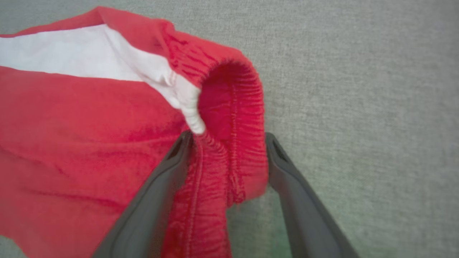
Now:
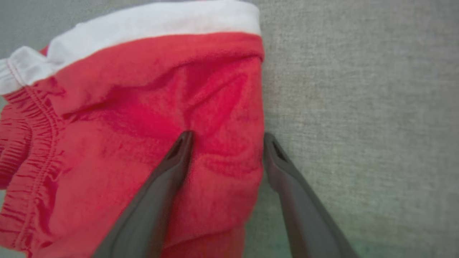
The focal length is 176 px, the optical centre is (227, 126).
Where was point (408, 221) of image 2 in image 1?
[402, 206]
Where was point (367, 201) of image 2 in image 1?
[364, 186]
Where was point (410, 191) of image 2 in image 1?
[399, 178]
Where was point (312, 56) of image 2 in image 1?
[313, 63]
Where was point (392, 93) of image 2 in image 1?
[378, 97]
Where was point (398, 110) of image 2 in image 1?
[383, 110]
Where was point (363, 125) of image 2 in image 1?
[356, 119]
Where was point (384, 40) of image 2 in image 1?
[369, 58]
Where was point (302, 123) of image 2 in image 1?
[305, 115]
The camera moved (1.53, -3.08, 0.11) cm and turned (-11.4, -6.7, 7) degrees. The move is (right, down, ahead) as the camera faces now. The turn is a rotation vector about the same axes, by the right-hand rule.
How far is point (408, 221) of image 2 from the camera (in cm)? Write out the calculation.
Same point in image 1: (402, 206)
Lens distortion: too large to triangulate
Estimated depth ~ 7.4 cm
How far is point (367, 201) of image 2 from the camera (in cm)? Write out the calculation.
Same point in image 1: (364, 186)
Lens distortion: too large to triangulate
Estimated depth ~ 8.0 cm
